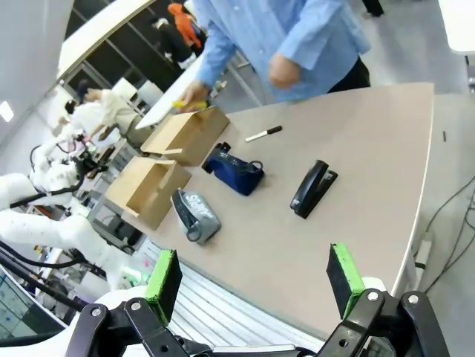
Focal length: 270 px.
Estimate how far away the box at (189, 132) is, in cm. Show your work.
Physical size ≈ 23.7 cm
Edge pixels: (168, 158), (210, 107)
Size in pixels = √((210 − 168)² + (158 − 107)²) = 66 px
Distance from the camera = focal length × physical size / size in pixels = 270 × 23.7 / 66 = 97.0 cm
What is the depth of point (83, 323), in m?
0.083
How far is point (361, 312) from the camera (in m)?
0.084
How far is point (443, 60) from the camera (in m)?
1.428
